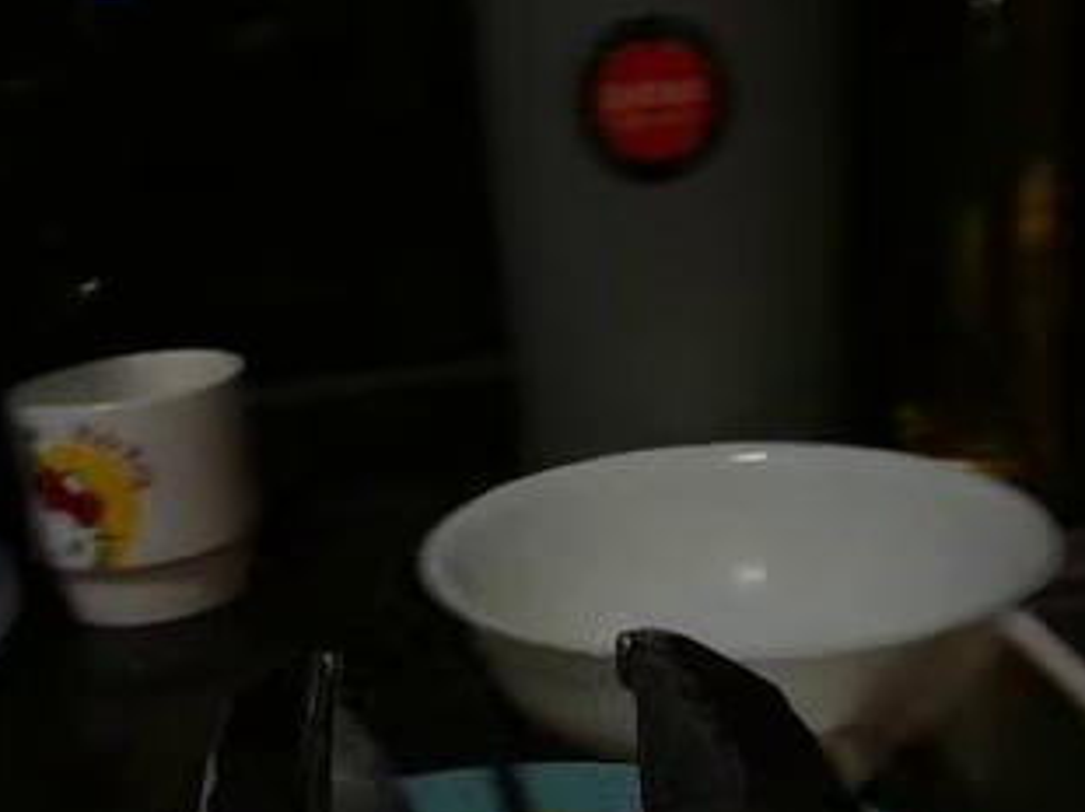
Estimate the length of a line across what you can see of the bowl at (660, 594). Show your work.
Actual size: about 13.6 cm
Edges: (426, 578), (992, 619)
Size in pixels = sqrt((992 - 426)^2 + (619 - 578)^2) = 567 px
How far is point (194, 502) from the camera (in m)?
0.484
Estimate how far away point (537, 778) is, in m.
0.325
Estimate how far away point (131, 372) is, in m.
0.532
